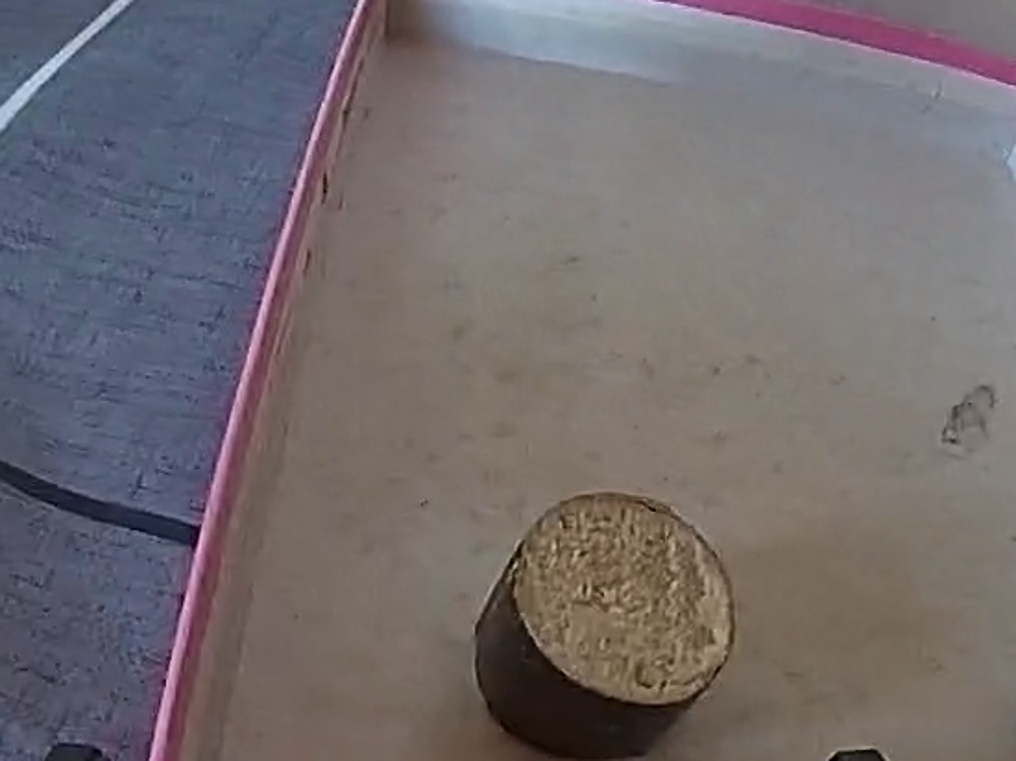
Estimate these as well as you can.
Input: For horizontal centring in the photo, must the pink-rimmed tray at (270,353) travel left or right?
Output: right
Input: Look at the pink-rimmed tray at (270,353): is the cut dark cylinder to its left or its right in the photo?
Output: right
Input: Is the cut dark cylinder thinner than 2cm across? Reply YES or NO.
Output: NO
